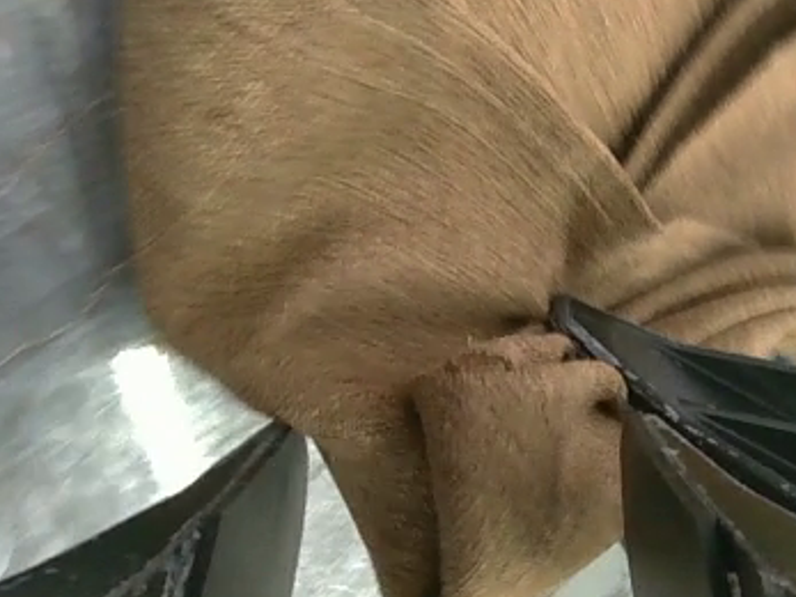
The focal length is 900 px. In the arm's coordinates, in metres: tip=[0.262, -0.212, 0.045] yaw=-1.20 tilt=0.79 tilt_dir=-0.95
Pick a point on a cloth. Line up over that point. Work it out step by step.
Cloth: at (487, 42)
Where the gripper would land: (438, 417)
Gap right in the picture ≈ 0.038 m
Gap up in the picture ≈ 0.046 m
Picture right, in the arm's axes = (cos(yaw), sin(yaw)) = (cos(-1.20), sin(-1.20)) = (0.362, -0.932)
Picture up, in the arm's axes = (-sin(yaw), cos(yaw)) = (0.932, 0.362)
Move = gap right × picture right + gap up × picture up = 0.038 × (0.362, -0.932) + 0.046 × (0.932, 0.362) = (0.057, -0.019) m
Goal = tip + move = (0.262, -0.212) + (0.057, -0.019) = (0.319, -0.231) m
Length of the move = √(0.057² + (-0.019)²) = 0.060 m
Lined up already (within 0.02 m)? 0.060 ≥ 0.02, so no
